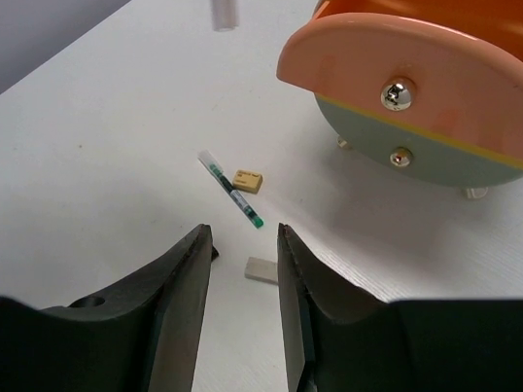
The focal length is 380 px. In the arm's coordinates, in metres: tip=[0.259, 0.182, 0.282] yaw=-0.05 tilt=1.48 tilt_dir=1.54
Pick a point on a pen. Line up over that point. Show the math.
Pen: at (206, 159)
Where the gripper would land: (303, 359)
Gap right in the picture ≈ -0.117 m
Gap up in the picture ≈ 0.254 m
Picture right, in the arm's axes = (cos(yaw), sin(yaw)) = (cos(-0.05), sin(-0.05)) = (0.999, -0.050)
Picture up, in the arm's axes = (-sin(yaw), cos(yaw)) = (0.050, 0.999)
Move = gap right * picture right + gap up * picture up = -0.117 * (0.999, -0.050) + 0.254 * (0.050, 0.999) = (-0.104, 0.260) m
Target = tip + move = (0.259, 0.182) + (-0.104, 0.260) = (0.155, 0.442) m
Distance to move = sqrt((-0.104)^2 + 0.260^2) = 0.280 m
Lined up before the move (within 0.02 m)? 0.280 >= 0.02, so no
